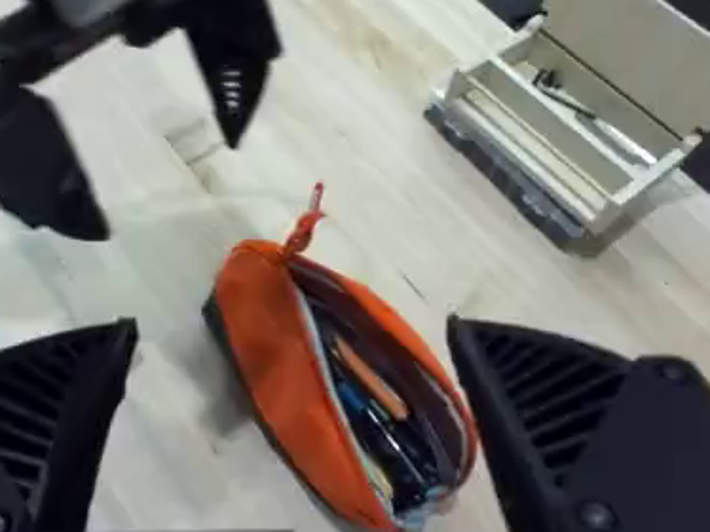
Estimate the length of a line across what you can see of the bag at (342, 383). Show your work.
True span ≈ 21.7 cm
Edge pixels: (247, 241), (430, 512)
Apparent span = √((430 − 247)² + (512 − 241)²) = 327 px
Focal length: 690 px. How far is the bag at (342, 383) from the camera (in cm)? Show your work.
Depth = focal length × true span / apparent span = 690 × 21.7 / 327 = 45.8 cm
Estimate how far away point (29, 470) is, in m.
0.123
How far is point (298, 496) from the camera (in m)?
0.484
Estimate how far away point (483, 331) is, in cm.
16.4
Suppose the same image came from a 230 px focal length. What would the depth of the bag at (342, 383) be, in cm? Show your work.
Depth = focal length × true span / apparent span = 230 × 21.7 / 327 = 15.3 cm
